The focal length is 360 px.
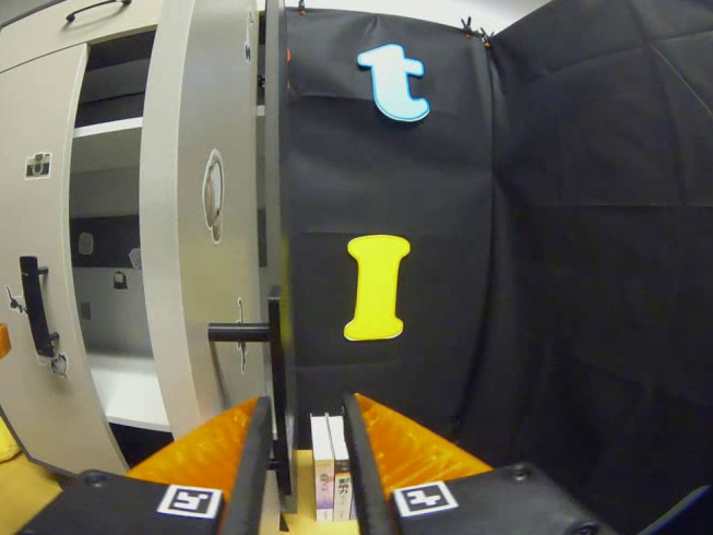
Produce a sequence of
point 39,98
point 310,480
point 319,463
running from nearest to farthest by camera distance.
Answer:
point 39,98 < point 319,463 < point 310,480

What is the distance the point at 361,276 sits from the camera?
81.5 centimetres

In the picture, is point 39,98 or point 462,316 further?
point 462,316

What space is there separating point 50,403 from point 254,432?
16.45 inches

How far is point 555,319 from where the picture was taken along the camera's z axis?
27.21 inches

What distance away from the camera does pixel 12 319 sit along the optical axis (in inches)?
10.38

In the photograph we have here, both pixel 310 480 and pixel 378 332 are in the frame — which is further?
pixel 378 332

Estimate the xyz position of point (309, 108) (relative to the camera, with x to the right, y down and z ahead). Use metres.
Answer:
(-0.100, -0.420, 0.732)

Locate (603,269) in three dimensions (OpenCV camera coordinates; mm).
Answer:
(491, 16, 564)

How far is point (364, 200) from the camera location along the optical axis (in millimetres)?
793

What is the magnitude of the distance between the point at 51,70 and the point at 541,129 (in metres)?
0.942

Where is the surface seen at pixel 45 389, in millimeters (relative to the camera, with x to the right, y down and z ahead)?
(-380, 191, 284)

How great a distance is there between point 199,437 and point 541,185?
0.832 m

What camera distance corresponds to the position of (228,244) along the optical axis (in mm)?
204

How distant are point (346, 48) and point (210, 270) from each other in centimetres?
86.2

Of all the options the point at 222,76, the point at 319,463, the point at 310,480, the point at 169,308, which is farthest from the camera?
the point at 310,480

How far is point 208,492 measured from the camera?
0.065 meters

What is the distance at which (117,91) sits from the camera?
455mm

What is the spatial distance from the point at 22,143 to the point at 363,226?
69.3 cm

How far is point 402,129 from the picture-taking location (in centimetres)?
79.3

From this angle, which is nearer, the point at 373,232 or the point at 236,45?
the point at 236,45

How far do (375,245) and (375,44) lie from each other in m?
0.610

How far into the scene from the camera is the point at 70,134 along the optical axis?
281 mm
